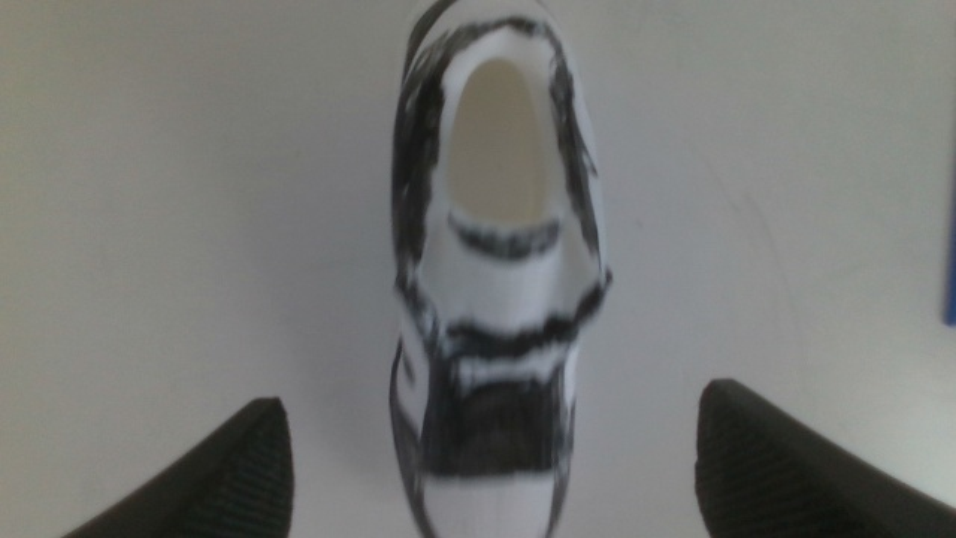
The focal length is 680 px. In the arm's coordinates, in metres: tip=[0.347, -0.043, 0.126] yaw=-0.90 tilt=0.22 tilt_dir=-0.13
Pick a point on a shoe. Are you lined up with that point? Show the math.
Shoe: pixel (493, 299)
Spot straight below the gripper: (464, 358)
Error right in the image ~ 0.008 m
Error up in the image ~ 0.014 m
Image right, in the arm's axes = (cos(yaw), sin(yaw)) = (cos(-0.90), sin(-0.90)) = (0.622, -0.783)
Image up, in the arm's axes = (-sin(yaw), cos(yaw)) = (0.783, 0.622)
Move = error right * image right + error up * image up = 0.008 * (0.622, -0.783) + 0.014 * (0.783, 0.622) = (0.016, 0.002) m
Target = tip + move = (0.347, -0.043) + (0.016, 0.002) = (0.363, -0.041) m
Length of the move = sqrt(0.016**2 + 0.002**2) = 0.016 m
Lined up (within 0.02 m)? 0.016 < 0.02, so yes
